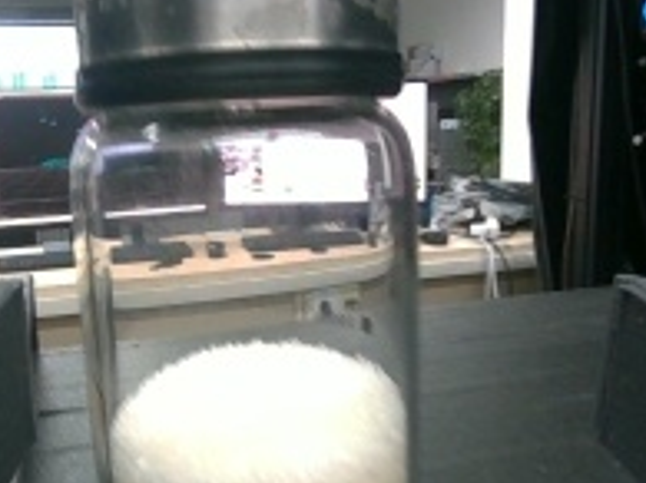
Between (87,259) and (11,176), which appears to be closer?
(87,259)

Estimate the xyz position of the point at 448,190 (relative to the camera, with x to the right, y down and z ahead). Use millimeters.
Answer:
(311, -128, 1856)

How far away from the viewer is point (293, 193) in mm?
100

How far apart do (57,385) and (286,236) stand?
6.30 inches

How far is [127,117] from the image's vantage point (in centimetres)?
10.4

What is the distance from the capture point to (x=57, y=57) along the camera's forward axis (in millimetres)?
3398

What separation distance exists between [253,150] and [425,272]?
1.47 metres

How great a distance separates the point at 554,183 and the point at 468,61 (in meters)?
3.30

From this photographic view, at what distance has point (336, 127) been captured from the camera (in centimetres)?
10.3

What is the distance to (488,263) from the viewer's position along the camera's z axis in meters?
1.61

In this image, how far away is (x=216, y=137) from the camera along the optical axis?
0.10 m

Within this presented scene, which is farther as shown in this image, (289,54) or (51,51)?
(51,51)

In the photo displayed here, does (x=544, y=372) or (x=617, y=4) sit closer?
(x=544, y=372)

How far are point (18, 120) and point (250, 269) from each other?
63.11 inches

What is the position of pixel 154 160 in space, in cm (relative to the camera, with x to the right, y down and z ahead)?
(-2.4, -1.1, 10.0)

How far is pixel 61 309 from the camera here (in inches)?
50.18

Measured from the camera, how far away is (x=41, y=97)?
5.095 ft

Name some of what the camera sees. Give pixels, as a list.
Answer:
- glass jar [246, 312]
